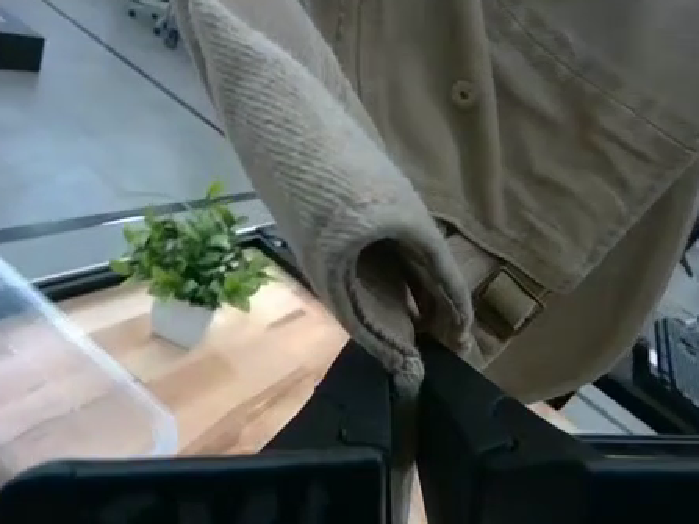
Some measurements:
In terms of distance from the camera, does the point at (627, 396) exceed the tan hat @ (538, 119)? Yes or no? yes
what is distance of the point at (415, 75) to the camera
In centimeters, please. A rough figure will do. The depth is 17 centimeters.
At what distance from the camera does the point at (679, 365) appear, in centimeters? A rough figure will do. About 98 centimeters from the camera.
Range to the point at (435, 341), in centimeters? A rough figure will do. 10 centimeters, roughly.
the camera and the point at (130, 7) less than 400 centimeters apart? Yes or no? no
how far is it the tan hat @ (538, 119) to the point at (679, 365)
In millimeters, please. 1031 millimeters
